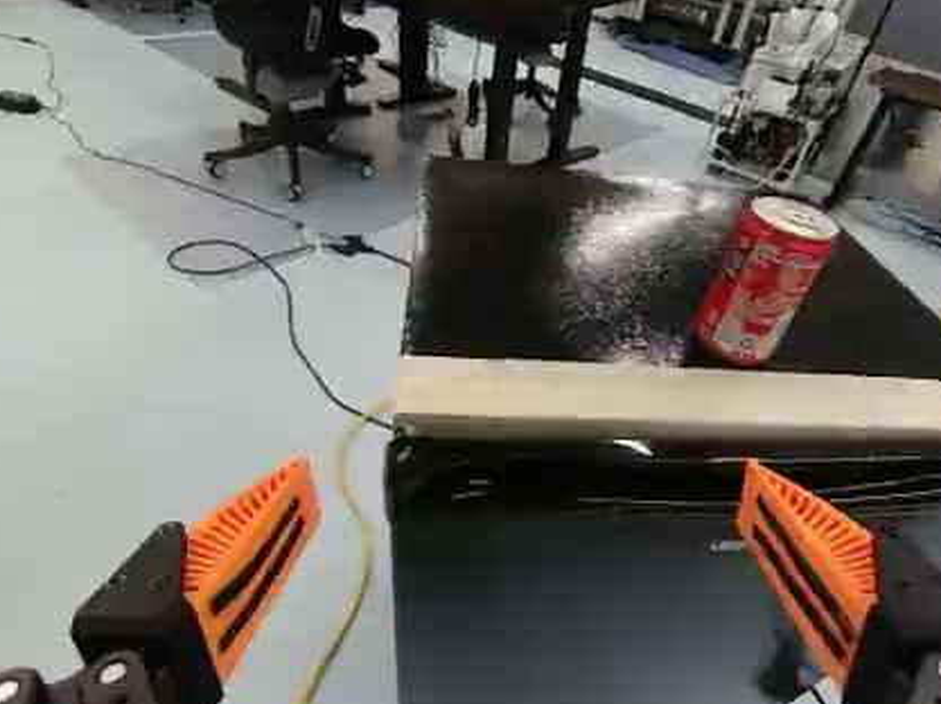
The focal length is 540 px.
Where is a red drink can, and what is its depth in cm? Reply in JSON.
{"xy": [766, 280], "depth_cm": 34.1}
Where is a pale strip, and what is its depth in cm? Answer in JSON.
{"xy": [687, 400], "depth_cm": 35.3}
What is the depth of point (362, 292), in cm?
168.9
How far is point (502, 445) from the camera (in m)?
0.328
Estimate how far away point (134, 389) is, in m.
1.257
